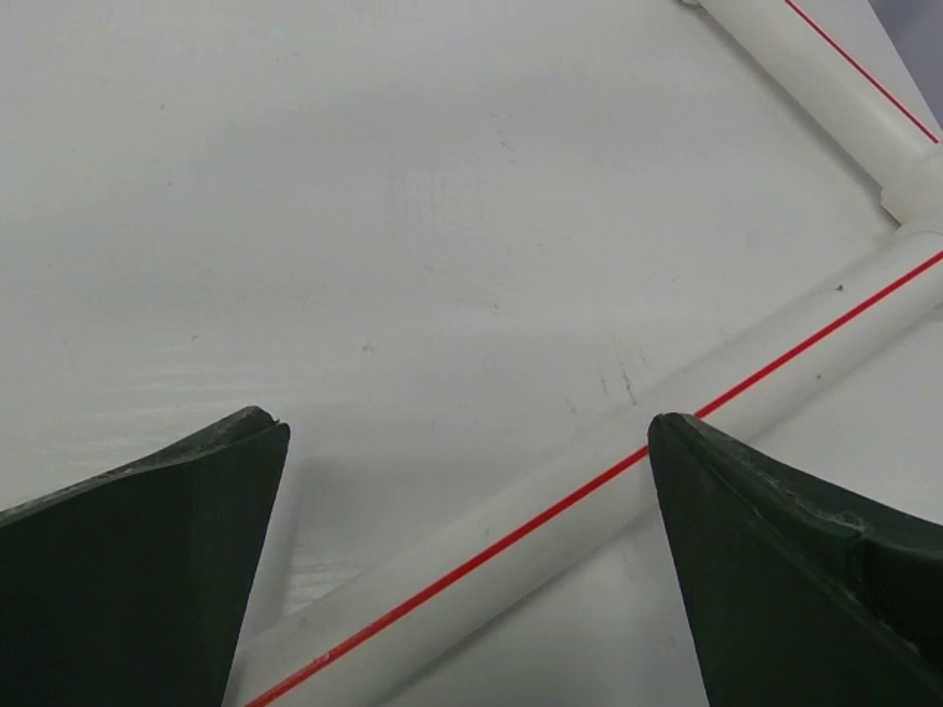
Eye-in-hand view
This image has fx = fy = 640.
Query: How far does the white plastic pipe rail at x=346, y=648 sit to either side of the jaws? Measure in centimeters. A rough figure will do.
Result: Left by 3cm
Query: Report the depth value at the white plastic pipe rail at x=346, y=648. Measure in centimeters. A rough figure will do.
Result: 14cm
